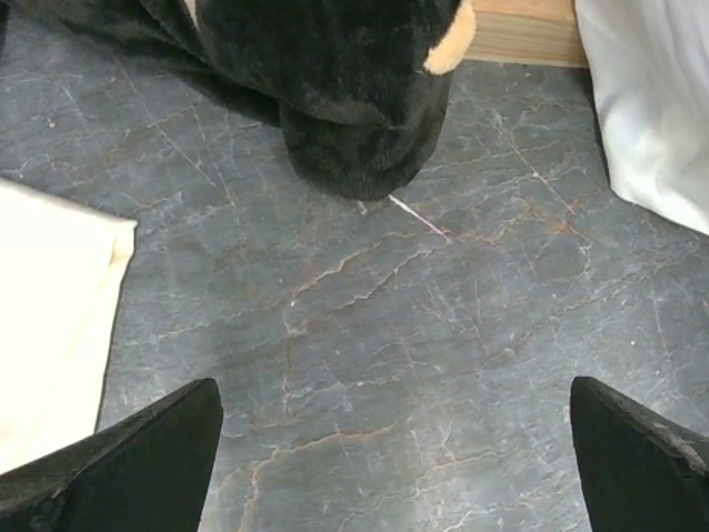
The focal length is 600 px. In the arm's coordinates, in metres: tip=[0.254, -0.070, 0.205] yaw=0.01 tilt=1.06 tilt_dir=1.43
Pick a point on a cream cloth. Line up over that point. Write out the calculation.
Cream cloth: at (11, 283)
Where the gripper would land: (308, 399)
Offset right in the image: about -0.150 m
Offset up in the image: about 0.058 m
Image right, in the arm's axes = (cos(yaw), sin(yaw)) = (cos(0.01), sin(0.01)) = (1.000, 0.010)
Image up, in the arm's axes = (-sin(yaw), cos(yaw)) = (-0.010, 1.000)
Move = offset right * image right + offset up * image up = -0.150 * (1.000, 0.010) + 0.058 * (-0.010, 1.000) = (-0.151, 0.057) m
Target = tip + move = (0.254, -0.070) + (-0.151, 0.057) = (0.103, -0.013) m
Length of the move = sqrt((-0.151)^2 + 0.057^2) = 0.161 m
Already lined up (within 0.02 m)? 0.161 >= 0.02, so no
